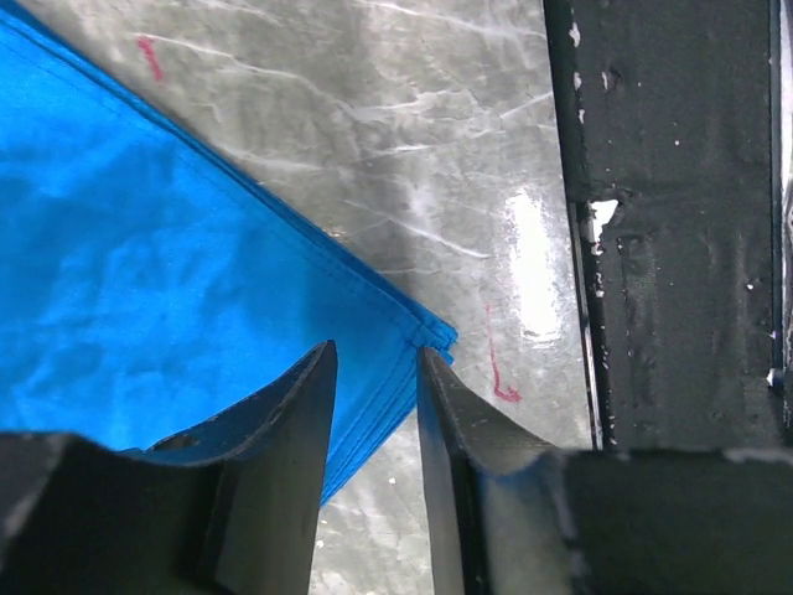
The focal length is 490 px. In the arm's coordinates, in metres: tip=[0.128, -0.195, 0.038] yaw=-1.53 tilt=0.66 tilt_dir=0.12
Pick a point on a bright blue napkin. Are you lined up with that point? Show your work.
Bright blue napkin: at (166, 288)
Spot straight below the gripper: (383, 333)
Error right in the image: about -0.080 m
Error up in the image: about 0.015 m
Image right, in the arm's axes = (cos(yaw), sin(yaw)) = (cos(-1.53), sin(-1.53)) = (0.041, -0.999)
Image up, in the arm's axes = (-sin(yaw), cos(yaw)) = (0.999, 0.041)
Move = error right * image right + error up * image up = -0.080 * (0.041, -0.999) + 0.015 * (0.999, 0.041) = (0.012, 0.081) m
Goal = tip + move = (0.128, -0.195) + (0.012, 0.081) = (0.140, -0.114) m
Distance to move = sqrt(0.012^2 + 0.081^2) = 0.082 m
Lined up (within 0.02 m)? 0.082 >= 0.02, so no
